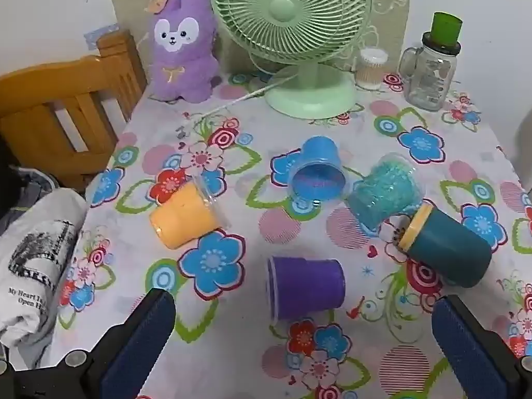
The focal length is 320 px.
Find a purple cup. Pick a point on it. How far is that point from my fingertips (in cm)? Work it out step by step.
Where the fingertips would meet: pixel (300, 284), depth ~ 13.1 cm
Purple cup: pixel (302, 287), depth ~ 29.3 cm
Forward = object depth - fingertip depth = 29.3 - 13.1 = 16.2 cm
Right of the fingertips ~ 0.2 cm
Down from the fingertips ~ 4.7 cm
Total distance = sqrt(forward**2 + right**2 + down**2) = sqrt(16.2**2 + 0.2**2 + 4.7**2) = 16.9 cm
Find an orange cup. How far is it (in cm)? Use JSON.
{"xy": [190, 212], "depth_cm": 34.8}
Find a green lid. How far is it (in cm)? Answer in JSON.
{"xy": [446, 25], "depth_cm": 43.7}
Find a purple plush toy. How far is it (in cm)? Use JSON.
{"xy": [184, 65], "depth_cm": 51.1}
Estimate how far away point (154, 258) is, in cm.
37.2
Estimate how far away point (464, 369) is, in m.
0.081
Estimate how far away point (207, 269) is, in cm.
36.7
